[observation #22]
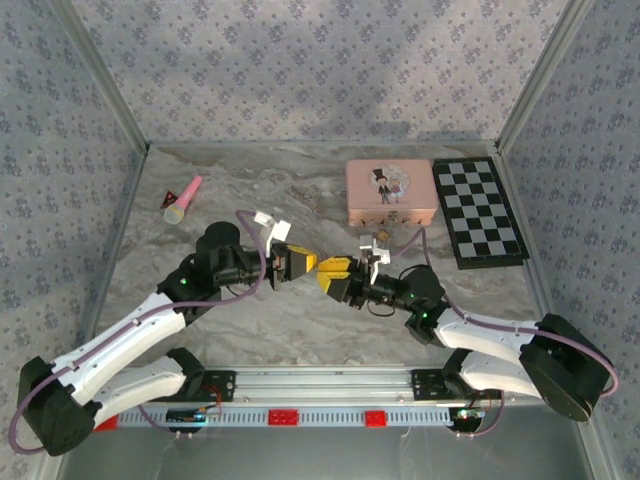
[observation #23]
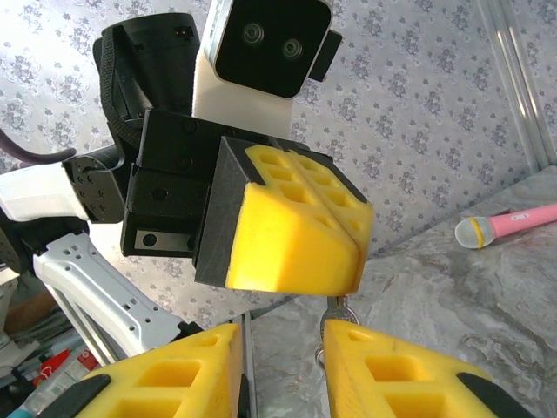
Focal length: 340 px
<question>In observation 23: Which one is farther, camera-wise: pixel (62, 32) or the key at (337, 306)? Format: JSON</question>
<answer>{"answer": "pixel (62, 32)"}</answer>
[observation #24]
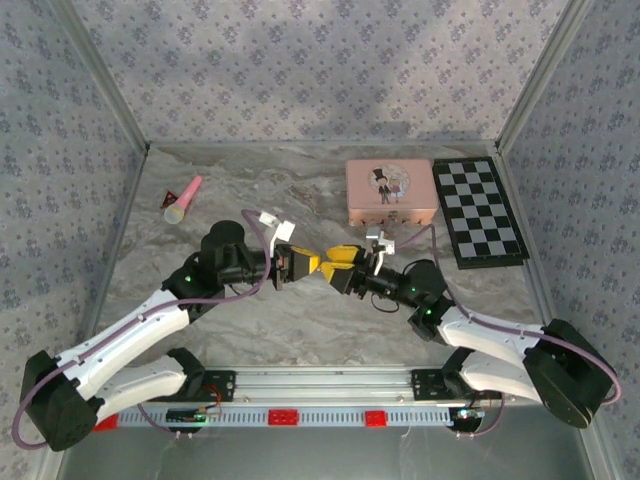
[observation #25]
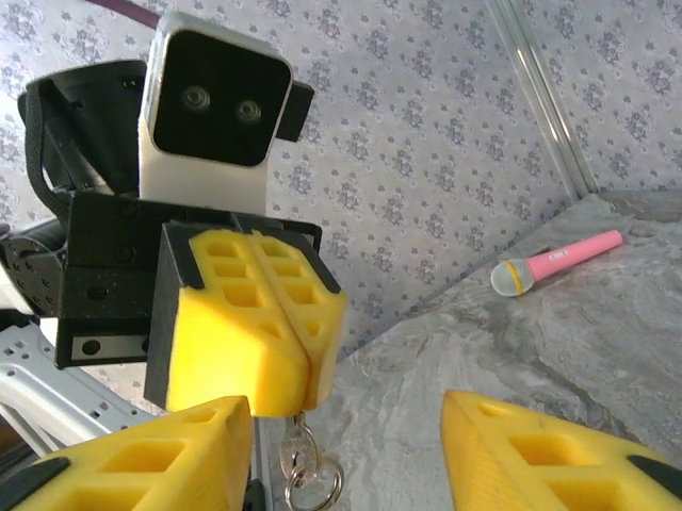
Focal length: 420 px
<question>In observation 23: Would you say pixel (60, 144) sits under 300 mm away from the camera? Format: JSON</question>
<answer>{"answer": false}</answer>
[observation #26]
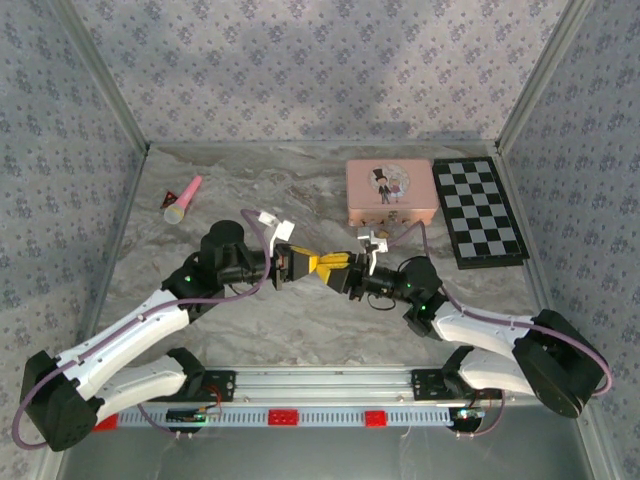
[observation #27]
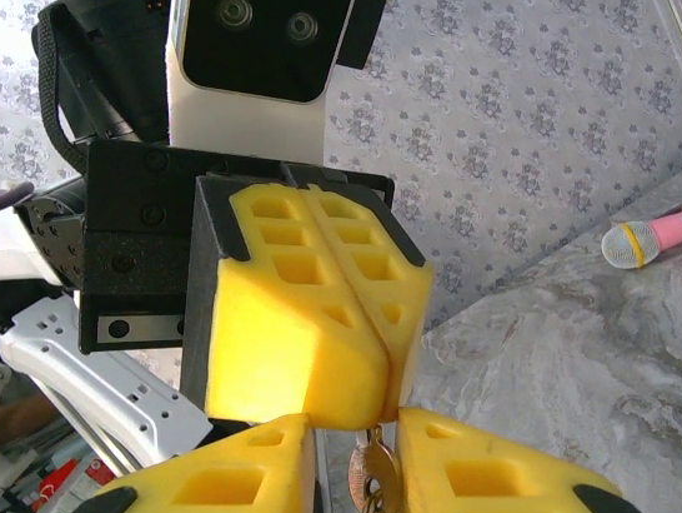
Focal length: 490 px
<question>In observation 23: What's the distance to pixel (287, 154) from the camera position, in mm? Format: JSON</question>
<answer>{"answer_mm": 135}</answer>
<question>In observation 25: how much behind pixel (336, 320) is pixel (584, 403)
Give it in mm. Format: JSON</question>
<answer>{"answer_mm": 256}</answer>
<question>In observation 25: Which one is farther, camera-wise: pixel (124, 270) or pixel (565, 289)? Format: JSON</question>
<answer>{"answer": "pixel (565, 289)"}</answer>
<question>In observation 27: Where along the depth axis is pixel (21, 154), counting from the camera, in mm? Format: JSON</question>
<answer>{"answer_mm": 635}</answer>
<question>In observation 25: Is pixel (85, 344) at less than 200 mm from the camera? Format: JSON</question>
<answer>{"answer": true}</answer>
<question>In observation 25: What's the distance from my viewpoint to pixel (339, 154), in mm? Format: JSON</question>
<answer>{"answer_mm": 711}</answer>
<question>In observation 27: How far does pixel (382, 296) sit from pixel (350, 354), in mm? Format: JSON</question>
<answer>{"answer_mm": 18}</answer>
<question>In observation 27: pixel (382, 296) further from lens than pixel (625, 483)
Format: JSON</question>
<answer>{"answer": false}</answer>
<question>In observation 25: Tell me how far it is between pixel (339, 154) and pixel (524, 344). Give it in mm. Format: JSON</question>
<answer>{"answer_mm": 417}</answer>
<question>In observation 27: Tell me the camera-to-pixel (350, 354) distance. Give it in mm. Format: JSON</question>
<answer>{"answer_mm": 85}</answer>
